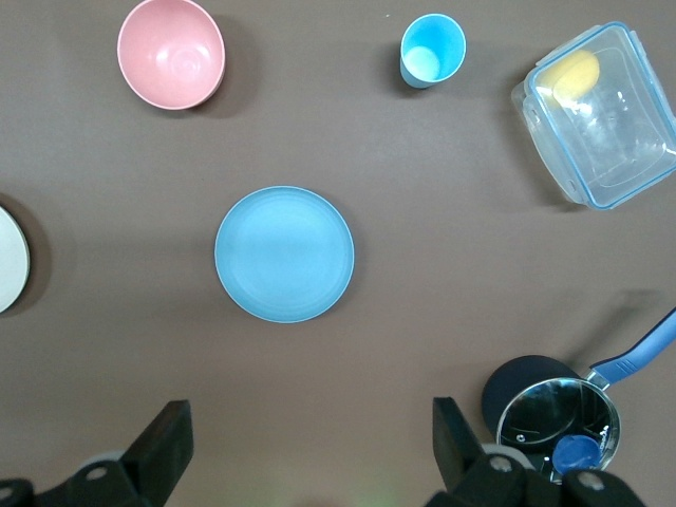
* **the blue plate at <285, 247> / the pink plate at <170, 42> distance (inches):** 12.5
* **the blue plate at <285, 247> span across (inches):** 7.9
